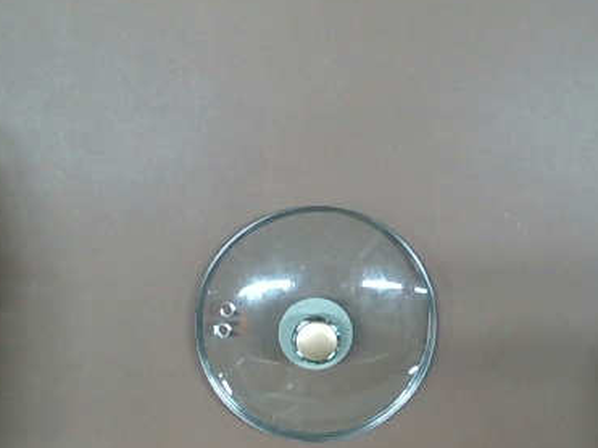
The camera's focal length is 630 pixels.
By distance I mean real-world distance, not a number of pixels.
Prompt: Any idea how far the spot at pixel (471, 215) is from the spot at pixel (589, 408)?
Response: Estimated: 9.5 inches.

Prompt: Camera-to-spot at pixel (110, 277) range?
Response: It's about 24.3 inches away.

Prompt: Based on this photo, what's the distance between the spot at pixel (236, 55) and the spot at pixel (2, 74)?
Response: I get 8.7 inches.

Prompt: what is distance of the spot at pixel (471, 215) to the camera
Response: Roughly 24.4 inches.

Prompt: Range to the spot at pixel (2, 74)?
Response: Roughly 23.8 inches from the viewpoint.

Prompt: The spot at pixel (353, 107) from the spot at pixel (563, 34), distance?
Response: roughly 8.4 inches

Prompt: Could you check if the spot at pixel (353, 107) is closer to the camera than 13 inches? Write 1 for yes and 0 for no.
Response: 0

